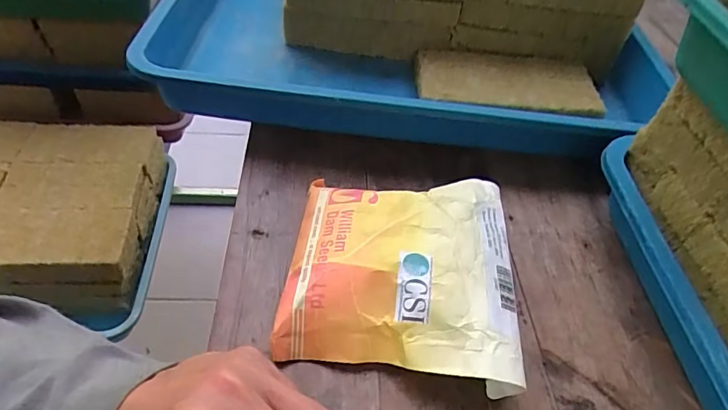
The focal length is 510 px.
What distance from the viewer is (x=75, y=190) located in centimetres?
59.2

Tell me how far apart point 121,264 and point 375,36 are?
355 mm

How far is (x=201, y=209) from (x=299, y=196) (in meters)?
1.035

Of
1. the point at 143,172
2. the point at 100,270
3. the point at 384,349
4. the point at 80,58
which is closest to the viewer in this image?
the point at 384,349

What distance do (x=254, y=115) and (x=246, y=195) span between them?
73 millimetres

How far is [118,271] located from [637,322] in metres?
0.492

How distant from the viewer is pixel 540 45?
438 mm

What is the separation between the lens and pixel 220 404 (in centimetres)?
18.3

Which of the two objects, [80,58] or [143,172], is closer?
[143,172]

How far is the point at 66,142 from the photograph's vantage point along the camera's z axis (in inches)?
25.49

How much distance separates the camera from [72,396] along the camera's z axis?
8.42 inches

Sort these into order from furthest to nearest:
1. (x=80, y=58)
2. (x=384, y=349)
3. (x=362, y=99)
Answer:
(x=80, y=58) → (x=362, y=99) → (x=384, y=349)

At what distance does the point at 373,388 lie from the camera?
25.3 cm

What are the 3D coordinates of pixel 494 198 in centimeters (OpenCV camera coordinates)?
(8.2, -0.4, 31.8)

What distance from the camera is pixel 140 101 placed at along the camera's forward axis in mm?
743

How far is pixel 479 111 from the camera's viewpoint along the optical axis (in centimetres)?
33.2

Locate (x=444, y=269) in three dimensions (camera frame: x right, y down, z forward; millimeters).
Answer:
(42, 33, 264)

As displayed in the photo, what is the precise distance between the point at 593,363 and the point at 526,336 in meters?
0.037

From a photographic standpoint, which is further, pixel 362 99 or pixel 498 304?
pixel 362 99

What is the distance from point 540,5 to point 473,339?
0.302m

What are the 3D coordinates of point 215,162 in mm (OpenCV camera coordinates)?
(-466, -135, 1590)

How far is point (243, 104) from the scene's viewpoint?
0.359m
